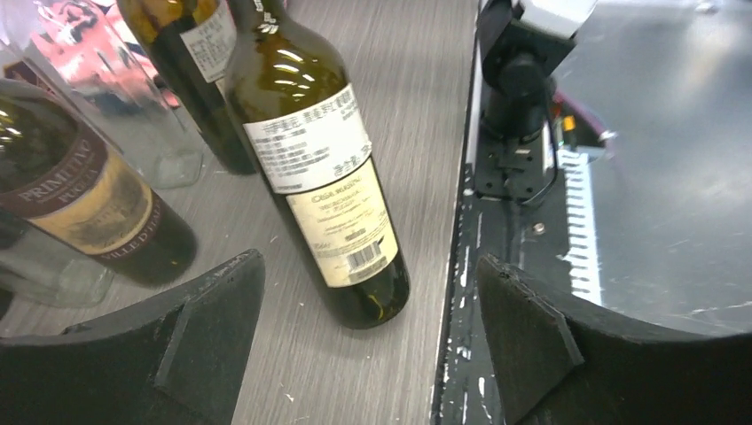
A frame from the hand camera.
**Quick check: width of the pale printed label near (340,214), in centimeters?**
5.6 cm.

**In terms of depth, which comes first from the camera: the pale printed label near (340,214) or the labelled bottle near (181,28)?**
The pale printed label.

